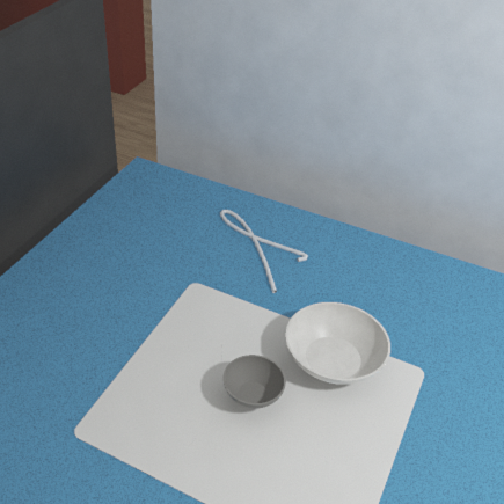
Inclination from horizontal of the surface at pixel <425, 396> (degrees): 0
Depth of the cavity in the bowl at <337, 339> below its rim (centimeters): 3.9
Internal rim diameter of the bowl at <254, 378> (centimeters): 7.7
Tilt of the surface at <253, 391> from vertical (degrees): 90
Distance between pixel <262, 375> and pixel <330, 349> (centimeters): 11.6
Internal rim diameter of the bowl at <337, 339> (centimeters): 13.5
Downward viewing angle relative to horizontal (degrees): 41
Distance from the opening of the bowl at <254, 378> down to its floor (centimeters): 3.0
